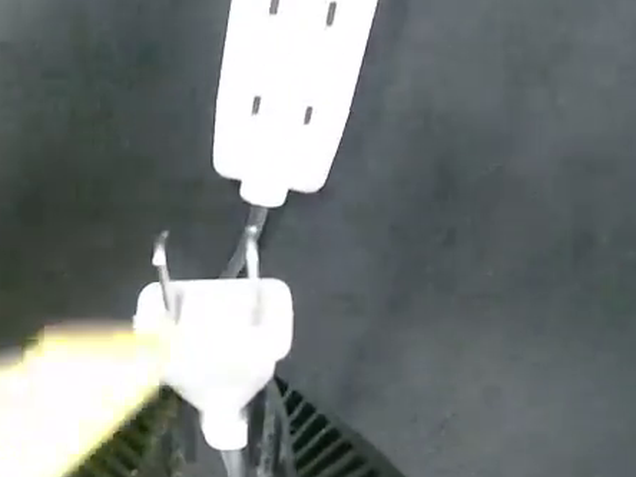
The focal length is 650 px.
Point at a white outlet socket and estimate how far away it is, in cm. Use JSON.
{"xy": [297, 33], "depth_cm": 14.4}
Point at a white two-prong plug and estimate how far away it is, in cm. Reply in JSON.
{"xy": [227, 327], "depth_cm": 13.0}
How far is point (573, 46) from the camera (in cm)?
15.6
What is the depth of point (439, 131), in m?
0.169
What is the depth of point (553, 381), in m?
0.208
